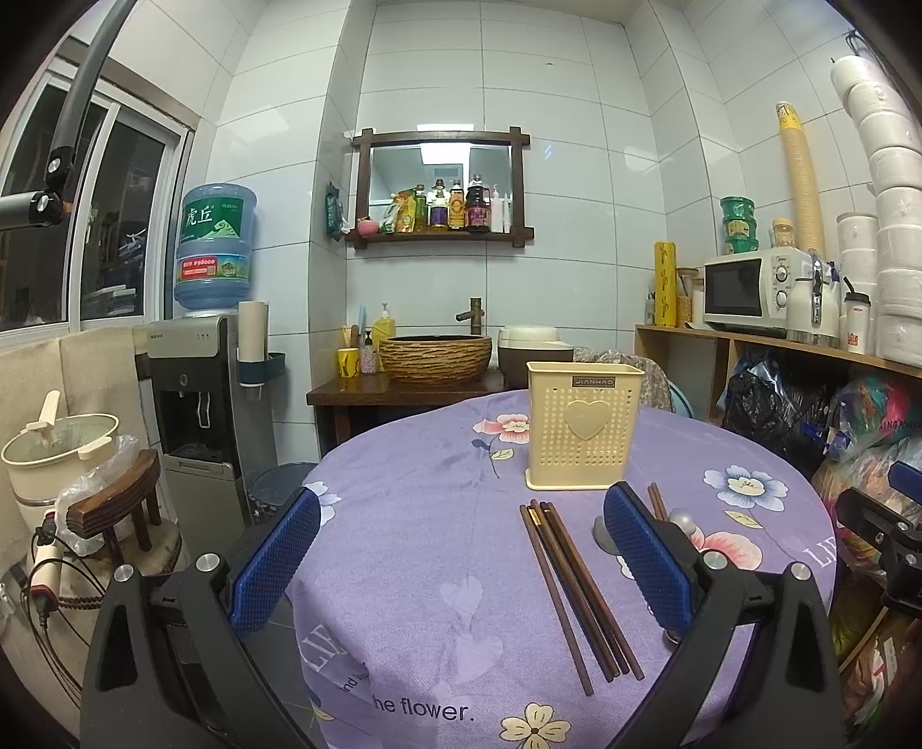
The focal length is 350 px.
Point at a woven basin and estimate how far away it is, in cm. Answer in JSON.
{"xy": [420, 360], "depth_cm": 105.1}
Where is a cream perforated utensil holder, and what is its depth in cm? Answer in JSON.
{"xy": [584, 407], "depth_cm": 40.0}
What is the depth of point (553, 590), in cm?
25.0
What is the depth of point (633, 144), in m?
1.301
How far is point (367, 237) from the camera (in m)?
1.295
